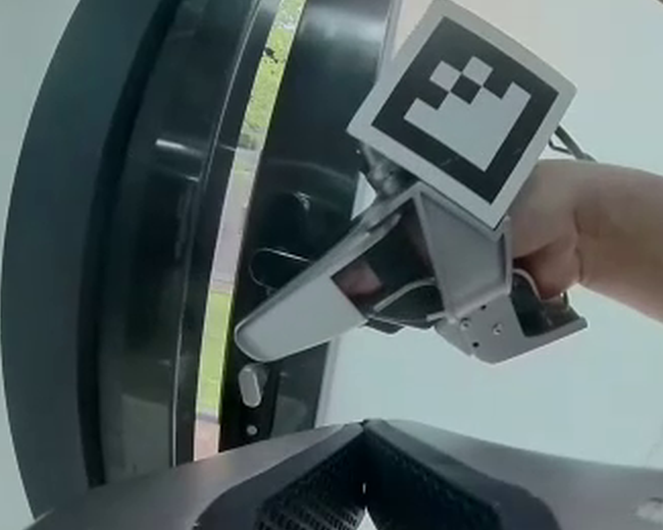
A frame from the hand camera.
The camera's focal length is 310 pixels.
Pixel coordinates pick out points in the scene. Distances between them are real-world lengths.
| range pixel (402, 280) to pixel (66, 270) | 15.8 cm. |
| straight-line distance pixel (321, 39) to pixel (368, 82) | 5.3 cm. |
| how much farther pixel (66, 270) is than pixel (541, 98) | 3.4 cm. |
